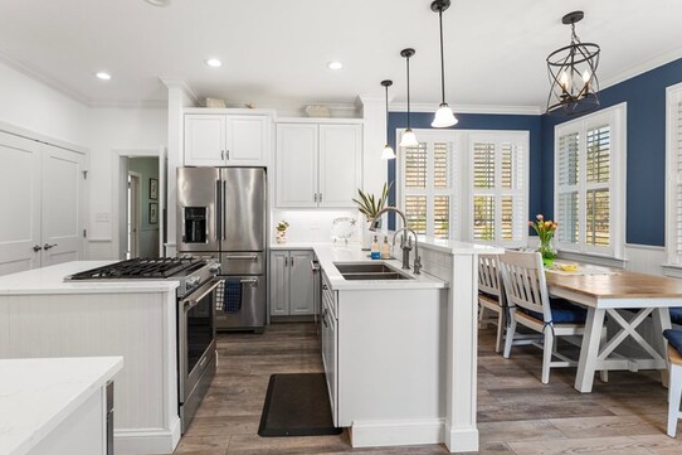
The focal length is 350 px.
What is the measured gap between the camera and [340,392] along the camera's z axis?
6.37 ft

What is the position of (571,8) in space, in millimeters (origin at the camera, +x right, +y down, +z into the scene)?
(1684, -1608, 2676)

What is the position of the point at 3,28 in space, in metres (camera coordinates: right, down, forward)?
(-2.72, -1.60, 2.63)

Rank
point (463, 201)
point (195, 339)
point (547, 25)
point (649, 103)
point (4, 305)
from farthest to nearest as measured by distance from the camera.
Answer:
point (463, 201) > point (649, 103) > point (547, 25) > point (195, 339) > point (4, 305)

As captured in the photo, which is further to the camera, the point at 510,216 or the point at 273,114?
the point at 510,216

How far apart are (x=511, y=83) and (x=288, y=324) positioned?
379 centimetres

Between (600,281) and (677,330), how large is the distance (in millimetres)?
536

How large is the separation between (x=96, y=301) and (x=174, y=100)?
281 cm

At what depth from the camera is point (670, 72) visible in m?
3.49

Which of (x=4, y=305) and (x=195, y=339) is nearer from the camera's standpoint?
(x=4, y=305)

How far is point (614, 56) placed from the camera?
11.6ft

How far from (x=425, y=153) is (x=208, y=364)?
3.76 m

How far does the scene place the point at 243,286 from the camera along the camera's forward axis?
3.78 meters

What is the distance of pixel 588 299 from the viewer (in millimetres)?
2411

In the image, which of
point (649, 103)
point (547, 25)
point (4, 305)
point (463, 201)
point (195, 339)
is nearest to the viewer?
point (4, 305)

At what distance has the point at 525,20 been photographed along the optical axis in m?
2.82

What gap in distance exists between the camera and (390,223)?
185 inches

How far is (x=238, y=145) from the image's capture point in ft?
13.2

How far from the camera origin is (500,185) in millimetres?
5002

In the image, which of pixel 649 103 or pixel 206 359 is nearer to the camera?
pixel 206 359

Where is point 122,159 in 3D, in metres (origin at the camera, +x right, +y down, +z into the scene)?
(-2.90, -0.90, 4.45)

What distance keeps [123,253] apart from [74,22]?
282cm

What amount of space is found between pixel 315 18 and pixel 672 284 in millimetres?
3269
